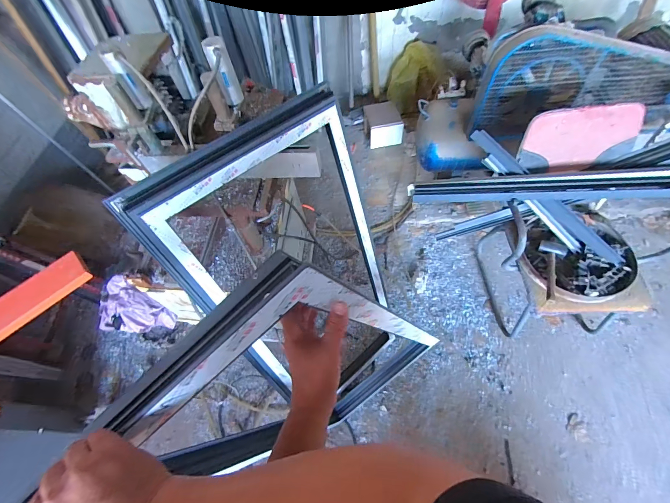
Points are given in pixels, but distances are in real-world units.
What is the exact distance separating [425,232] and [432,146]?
507mm

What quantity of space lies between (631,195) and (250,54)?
8.747 feet

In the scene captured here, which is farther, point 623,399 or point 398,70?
point 398,70

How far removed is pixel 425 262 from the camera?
1828 mm

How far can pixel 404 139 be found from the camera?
2.37m

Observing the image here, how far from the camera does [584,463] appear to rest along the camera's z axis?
128.6 cm

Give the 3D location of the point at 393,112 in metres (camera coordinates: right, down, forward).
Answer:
(0.420, -1.006, 2.287)

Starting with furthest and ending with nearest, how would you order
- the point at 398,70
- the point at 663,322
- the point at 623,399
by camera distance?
1. the point at 398,70
2. the point at 663,322
3. the point at 623,399

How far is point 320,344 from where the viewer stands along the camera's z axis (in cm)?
39.1

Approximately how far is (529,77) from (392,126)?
1001 millimetres

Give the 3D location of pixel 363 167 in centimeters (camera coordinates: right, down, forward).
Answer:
(20.2, -59.8, 227.1)

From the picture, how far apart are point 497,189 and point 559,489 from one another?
3.963 feet

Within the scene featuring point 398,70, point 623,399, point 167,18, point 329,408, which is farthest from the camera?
point 398,70

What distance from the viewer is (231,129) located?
0.72 meters

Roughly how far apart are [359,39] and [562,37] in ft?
5.16

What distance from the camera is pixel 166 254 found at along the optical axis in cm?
70.2

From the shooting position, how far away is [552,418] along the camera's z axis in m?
1.38

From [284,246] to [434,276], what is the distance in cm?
89.4

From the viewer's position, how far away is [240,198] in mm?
834

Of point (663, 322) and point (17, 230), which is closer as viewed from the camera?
point (663, 322)

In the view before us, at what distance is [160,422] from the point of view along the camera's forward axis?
1.215 feet

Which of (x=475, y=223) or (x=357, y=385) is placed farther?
(x=475, y=223)

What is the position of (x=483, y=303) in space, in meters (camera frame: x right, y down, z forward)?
(0.790, 0.275, 1.680)
